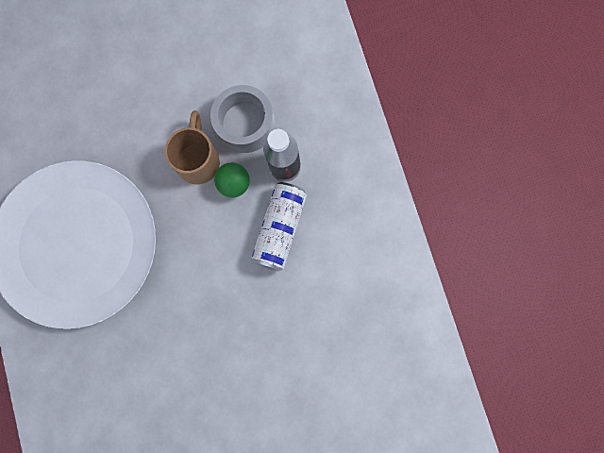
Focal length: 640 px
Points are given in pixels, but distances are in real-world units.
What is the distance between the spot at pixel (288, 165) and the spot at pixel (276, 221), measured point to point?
9 centimetres
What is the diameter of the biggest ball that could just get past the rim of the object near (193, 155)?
7 centimetres
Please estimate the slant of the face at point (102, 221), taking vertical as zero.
90°
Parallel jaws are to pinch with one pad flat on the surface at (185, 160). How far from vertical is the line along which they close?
0°
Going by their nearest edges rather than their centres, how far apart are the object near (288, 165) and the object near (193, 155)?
8 centimetres
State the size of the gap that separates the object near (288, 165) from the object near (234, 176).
3 centimetres
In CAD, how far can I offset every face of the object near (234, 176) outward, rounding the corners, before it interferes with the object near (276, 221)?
4 centimetres
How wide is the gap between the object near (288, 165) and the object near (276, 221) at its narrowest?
1 centimetre
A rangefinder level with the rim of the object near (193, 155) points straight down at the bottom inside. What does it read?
7 centimetres
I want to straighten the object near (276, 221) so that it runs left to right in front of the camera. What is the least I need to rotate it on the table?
73°
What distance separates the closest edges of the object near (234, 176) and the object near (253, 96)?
3 centimetres
